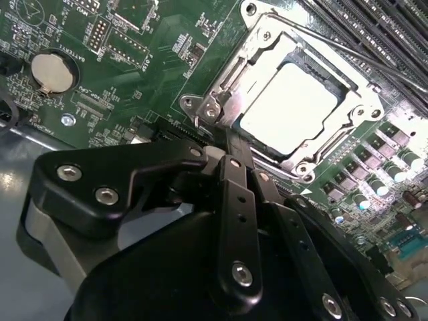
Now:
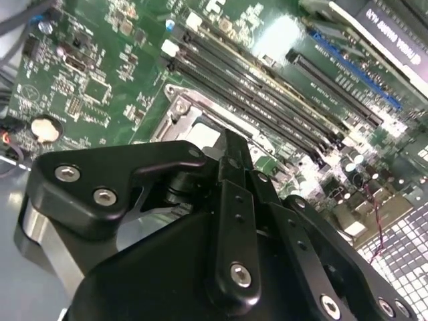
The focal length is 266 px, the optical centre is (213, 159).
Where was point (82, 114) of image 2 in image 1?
[110, 49]
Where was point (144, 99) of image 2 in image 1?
[208, 24]
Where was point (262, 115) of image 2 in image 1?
[379, 53]
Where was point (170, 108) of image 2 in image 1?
[247, 38]
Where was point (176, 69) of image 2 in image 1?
out of view
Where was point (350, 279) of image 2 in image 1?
on the gripper
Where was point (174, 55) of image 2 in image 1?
out of view
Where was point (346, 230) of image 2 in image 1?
out of view
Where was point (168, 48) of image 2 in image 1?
out of view
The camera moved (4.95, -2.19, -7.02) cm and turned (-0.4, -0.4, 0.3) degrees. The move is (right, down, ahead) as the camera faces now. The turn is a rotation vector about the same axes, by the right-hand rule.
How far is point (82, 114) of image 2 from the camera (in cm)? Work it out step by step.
Same point in image 1: (110, 49)
Lens distortion: small
Corrected for the turn = (110, 49) rotated by (0.4, 0.4, -0.3) degrees = (111, 48)
Disparity in y = 48 - 114 = -66 px
Pixels from centre = 48 - 159 = -111 px
Depth = (focal length × move down - pixels from centre × move ahead) / disparity = (266 × (-2.19) - (-111) × (-7.02)) / (-66) = (-582.54 - 779.22) / (-66) = -1361.76 / (-66) = 20.6 cm
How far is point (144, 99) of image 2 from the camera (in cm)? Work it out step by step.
Same point in image 1: (208, 24)
Lens distortion: small
Corrected for the turn = (208, 24) rotated by (0.4, 0.4, -0.3) degrees = (209, 22)
Disparity in y = 22 - 99 = -77 px
Pixels from centre = 22 - 159 = -137 px
Depth = (focal length × move down - pixels from centre × move ahead) / disparity = (266 × (-2.19) - (-137) × (-7.02)) / (-77) = (-582.54 - 961.74) / (-77) = -1544.28 / (-77) = 20.1 cm
